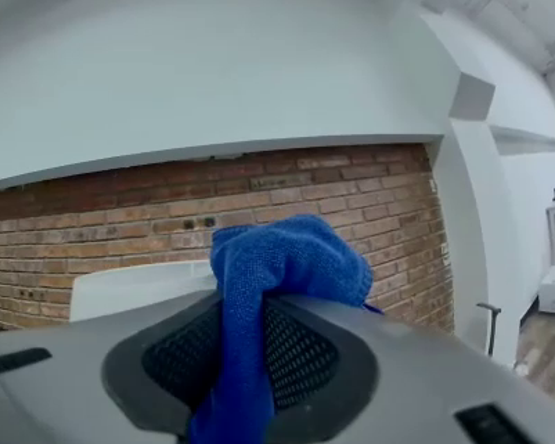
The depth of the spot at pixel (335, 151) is 83 cm.
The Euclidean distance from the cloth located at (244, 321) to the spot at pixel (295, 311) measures 3 cm.
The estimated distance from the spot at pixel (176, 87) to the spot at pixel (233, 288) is 75 cm.
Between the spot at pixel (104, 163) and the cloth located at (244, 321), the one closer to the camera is the cloth located at (244, 321).
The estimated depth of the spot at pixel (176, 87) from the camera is 57 cm.
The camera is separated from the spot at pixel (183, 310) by 8 cm.
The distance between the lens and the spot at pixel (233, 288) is 10 cm.
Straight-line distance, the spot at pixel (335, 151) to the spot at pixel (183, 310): 86 cm.
